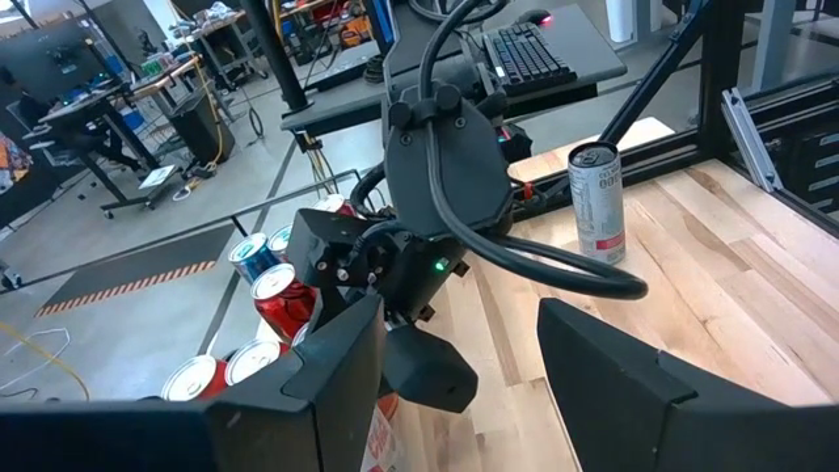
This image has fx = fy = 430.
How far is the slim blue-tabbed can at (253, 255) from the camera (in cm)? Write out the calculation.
Real span ~ 4.7 cm
Opposite edges: (237, 269), (268, 245)
Apparent span = sqrt((268 - 237)**2 + (269 - 245)**2) = 39 px
Distance from the camera = focal length * real span / apparent span = 430 * 4.7 / 39 = 51.8 cm
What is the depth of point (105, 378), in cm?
213.7
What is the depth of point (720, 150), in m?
0.636
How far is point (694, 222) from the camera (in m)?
0.562
